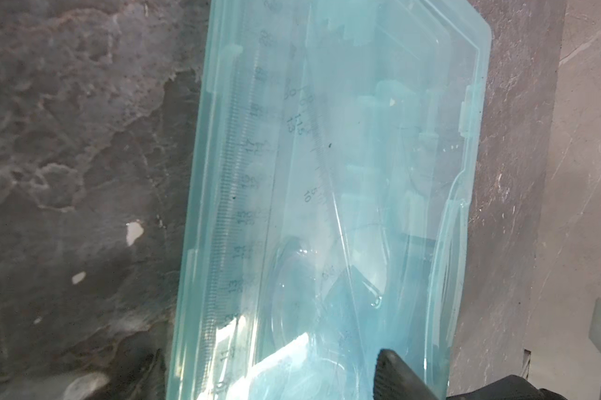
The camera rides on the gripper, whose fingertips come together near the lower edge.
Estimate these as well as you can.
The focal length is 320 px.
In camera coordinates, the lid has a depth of 132 mm.
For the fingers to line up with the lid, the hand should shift 31 mm right.
